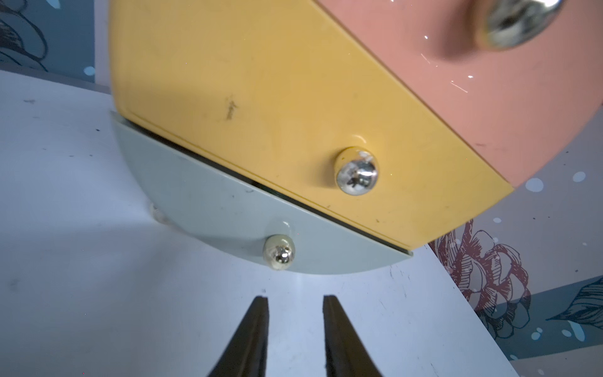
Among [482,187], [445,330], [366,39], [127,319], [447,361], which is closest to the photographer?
[366,39]

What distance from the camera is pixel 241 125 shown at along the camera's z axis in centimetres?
8.1

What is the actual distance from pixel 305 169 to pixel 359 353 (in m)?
0.064

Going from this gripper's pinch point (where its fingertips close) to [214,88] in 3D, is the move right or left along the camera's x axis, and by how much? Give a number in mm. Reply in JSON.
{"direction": "left", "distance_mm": 28}

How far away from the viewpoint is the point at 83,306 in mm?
122

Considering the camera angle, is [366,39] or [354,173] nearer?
[366,39]

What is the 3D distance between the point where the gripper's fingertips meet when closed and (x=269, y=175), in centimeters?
5.6

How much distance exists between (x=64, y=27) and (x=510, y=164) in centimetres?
36.7

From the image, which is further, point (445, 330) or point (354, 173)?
point (445, 330)

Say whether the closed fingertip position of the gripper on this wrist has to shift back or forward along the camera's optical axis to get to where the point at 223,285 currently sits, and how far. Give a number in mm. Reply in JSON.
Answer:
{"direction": "forward", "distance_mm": 76}

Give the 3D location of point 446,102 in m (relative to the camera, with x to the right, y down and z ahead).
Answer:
(0.054, -0.028, 0.076)

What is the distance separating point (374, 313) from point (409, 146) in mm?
229

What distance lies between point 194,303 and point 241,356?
113mm

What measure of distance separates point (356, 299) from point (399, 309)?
0.254 feet

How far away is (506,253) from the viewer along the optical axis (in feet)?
1.370

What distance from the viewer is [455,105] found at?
77mm

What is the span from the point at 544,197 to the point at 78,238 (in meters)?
0.637

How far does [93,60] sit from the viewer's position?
0.230m

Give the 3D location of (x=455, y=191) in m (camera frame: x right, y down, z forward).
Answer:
(0.080, 0.004, 0.107)

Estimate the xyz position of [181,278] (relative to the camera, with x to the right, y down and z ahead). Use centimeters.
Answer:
(-8.6, 6.6, 15.8)

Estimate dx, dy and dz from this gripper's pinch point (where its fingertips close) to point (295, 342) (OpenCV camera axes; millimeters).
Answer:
(-2, 75, 83)

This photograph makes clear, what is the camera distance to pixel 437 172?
0.098 meters

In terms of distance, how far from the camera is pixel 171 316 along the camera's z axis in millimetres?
142

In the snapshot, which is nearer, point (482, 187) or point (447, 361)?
point (482, 187)

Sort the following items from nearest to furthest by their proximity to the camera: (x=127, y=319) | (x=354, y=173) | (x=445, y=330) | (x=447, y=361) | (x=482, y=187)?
(x=354, y=173) → (x=482, y=187) → (x=127, y=319) → (x=447, y=361) → (x=445, y=330)

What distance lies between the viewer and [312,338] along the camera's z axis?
189 millimetres

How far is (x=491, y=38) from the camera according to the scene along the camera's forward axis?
6.3 cm
